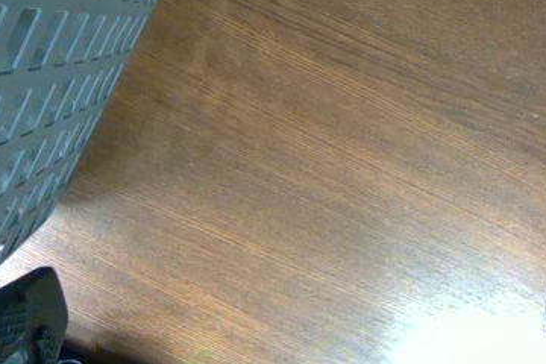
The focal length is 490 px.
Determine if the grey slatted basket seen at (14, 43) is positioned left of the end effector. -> yes
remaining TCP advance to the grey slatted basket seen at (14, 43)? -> roughly 105 millimetres
